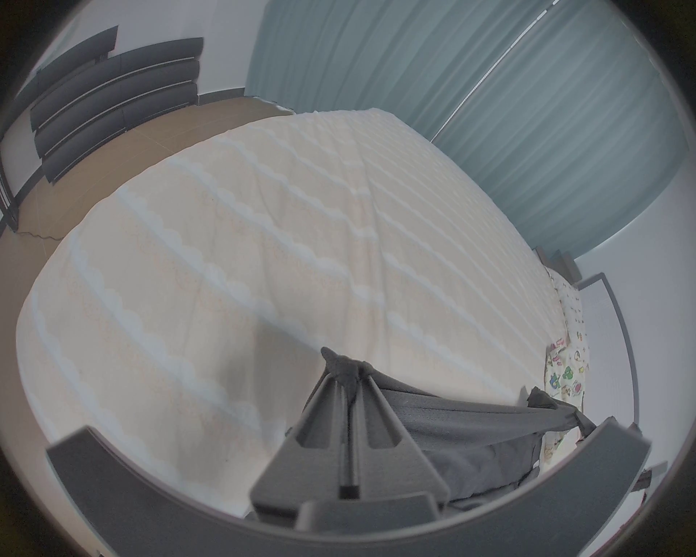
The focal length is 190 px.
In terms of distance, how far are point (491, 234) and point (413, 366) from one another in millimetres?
604

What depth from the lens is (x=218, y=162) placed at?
7.47 inches

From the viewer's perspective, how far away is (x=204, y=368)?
0.11 m

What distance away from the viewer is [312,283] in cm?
17.9

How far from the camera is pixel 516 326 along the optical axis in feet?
1.15

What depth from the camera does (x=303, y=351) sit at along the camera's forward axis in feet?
0.48

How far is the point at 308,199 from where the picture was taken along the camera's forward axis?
0.23 metres

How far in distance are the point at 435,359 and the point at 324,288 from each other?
0.15 meters

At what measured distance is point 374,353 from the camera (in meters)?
0.17

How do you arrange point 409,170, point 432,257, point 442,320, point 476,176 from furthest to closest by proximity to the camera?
point 476,176
point 409,170
point 432,257
point 442,320

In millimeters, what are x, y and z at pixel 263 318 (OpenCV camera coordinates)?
(-68, 33, 146)

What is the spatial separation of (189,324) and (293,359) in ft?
0.28

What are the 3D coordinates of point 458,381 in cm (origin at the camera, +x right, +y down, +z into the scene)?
(14.3, 13.2, 20.2)

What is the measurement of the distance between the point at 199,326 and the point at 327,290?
0.12m

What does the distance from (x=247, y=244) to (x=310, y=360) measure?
0.402 feet

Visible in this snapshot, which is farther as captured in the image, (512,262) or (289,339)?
(512,262)

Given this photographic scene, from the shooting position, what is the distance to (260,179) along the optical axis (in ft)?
0.69

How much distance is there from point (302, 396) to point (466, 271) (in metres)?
0.34

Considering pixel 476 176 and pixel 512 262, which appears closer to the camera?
pixel 512 262

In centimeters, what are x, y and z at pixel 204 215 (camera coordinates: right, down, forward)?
(-14.4, -6.4, 15.7)

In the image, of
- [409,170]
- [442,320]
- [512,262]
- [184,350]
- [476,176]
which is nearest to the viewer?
[184,350]

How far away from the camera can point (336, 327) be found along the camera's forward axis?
0.17 metres

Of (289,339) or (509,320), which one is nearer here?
(289,339)
